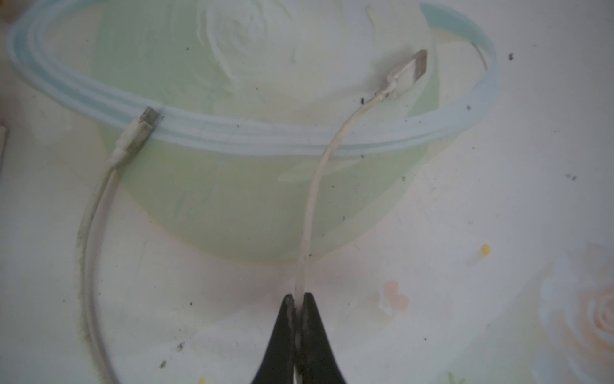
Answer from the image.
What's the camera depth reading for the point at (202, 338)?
0.110 metres
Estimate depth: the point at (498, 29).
0.135 metres
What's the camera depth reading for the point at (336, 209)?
0.120 metres
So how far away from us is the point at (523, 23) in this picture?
0.137 metres
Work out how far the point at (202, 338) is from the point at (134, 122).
0.111 metres
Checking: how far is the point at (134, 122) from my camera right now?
0.113 metres
